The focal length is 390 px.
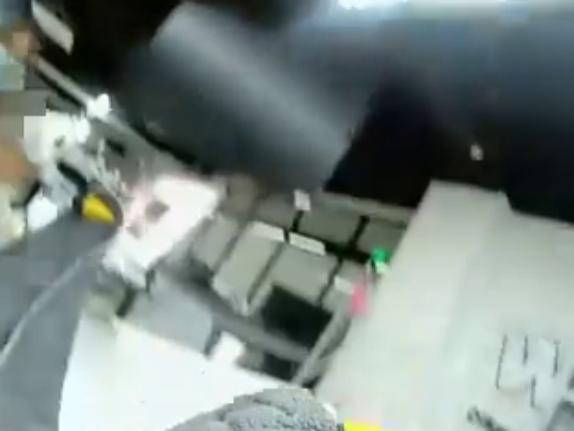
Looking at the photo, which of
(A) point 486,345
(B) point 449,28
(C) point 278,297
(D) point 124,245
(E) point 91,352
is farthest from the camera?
(C) point 278,297

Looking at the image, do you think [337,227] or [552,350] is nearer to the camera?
[552,350]

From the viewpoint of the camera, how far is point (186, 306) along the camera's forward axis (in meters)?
2.573

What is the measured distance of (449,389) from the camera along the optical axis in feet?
7.721

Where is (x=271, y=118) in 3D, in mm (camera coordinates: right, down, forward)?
(-34, -204, 805)

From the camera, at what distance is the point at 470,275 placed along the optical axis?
2631 millimetres

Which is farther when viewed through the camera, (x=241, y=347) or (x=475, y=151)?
(x=475, y=151)

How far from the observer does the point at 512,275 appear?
252.8cm

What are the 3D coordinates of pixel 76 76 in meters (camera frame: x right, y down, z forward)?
(-3.427, -2.289, 5.360)

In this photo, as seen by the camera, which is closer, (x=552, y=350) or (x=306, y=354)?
(x=552, y=350)

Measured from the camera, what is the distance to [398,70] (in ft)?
7.902

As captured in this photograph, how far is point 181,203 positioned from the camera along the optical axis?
83.3 centimetres

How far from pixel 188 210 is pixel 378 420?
2342 millimetres

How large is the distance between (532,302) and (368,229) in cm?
213.5

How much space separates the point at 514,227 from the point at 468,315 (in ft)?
2.684

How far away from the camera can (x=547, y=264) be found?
239.8 cm

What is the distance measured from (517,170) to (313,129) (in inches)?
92.81

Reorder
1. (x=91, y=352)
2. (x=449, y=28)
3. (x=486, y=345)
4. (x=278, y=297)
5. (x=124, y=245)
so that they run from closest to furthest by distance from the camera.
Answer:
(x=91, y=352) → (x=124, y=245) → (x=449, y=28) → (x=486, y=345) → (x=278, y=297)

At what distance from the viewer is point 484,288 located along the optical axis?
260.9 centimetres

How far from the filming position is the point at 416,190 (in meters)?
3.562

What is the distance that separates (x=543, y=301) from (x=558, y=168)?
37.37 inches

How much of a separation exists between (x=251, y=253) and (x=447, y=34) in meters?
3.867

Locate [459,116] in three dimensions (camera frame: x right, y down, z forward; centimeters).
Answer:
(117.1, -69.9, 244.3)
